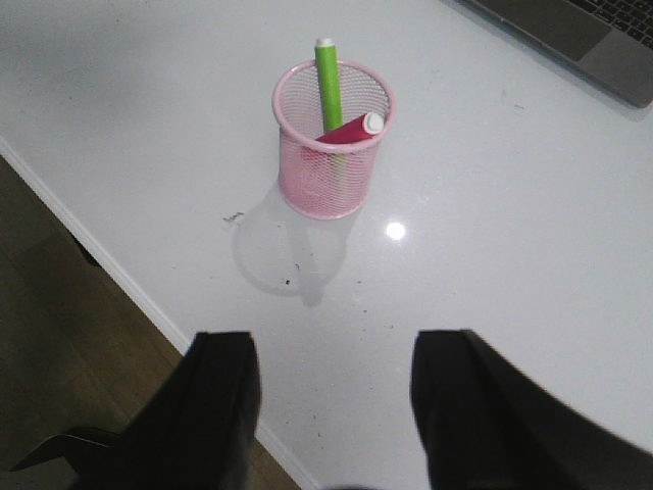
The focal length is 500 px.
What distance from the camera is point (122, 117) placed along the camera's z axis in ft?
1.55

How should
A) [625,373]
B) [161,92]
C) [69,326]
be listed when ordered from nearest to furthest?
[625,373]
[161,92]
[69,326]

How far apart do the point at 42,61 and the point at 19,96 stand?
48mm

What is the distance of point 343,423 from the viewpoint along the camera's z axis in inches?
13.79

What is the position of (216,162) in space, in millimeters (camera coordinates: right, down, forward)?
(-96, -64, 454)

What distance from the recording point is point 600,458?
0.240 feet

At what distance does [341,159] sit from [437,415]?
0.916ft

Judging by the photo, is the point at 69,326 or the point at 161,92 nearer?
the point at 161,92

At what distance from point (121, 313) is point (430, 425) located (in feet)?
3.99

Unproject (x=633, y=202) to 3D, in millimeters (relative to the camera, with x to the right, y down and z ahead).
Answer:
(286, -28, 468)

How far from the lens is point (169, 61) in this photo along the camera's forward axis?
1.683ft

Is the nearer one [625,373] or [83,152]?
[625,373]

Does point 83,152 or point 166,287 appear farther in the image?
point 83,152

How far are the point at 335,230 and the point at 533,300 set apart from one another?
17.1 centimetres

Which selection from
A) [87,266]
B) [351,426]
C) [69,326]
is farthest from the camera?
[87,266]

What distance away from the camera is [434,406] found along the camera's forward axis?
0.10m

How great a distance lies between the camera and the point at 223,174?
1.471 ft

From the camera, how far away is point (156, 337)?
3.869 ft

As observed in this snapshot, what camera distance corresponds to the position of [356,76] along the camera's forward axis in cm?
38.7

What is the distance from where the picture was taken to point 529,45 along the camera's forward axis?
0.57 metres

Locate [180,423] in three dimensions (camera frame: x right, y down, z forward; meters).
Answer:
(-0.025, 0.033, 0.088)

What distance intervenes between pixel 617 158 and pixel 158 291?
1.452 feet

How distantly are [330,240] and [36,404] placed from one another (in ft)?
3.21
